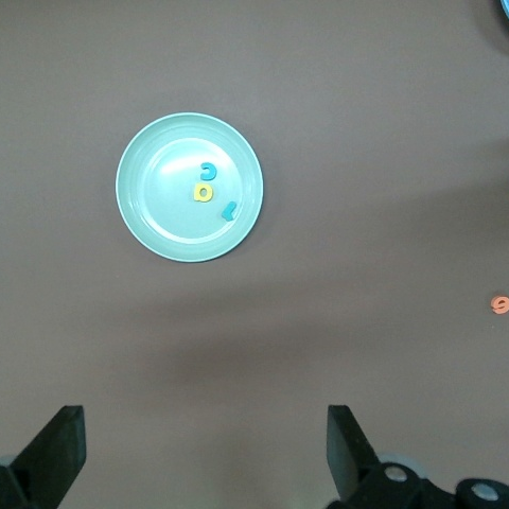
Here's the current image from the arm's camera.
> the move, not forward, that aims the claw at the green plate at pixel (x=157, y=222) in centimetres? Return JSON. Use signs: + is right and up.
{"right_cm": -9.6, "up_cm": 7.8}
> Tell me the along-axis distance from the gripper's tips to the green plate. Measure in centimetres. Return JSON.
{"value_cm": 41.7}
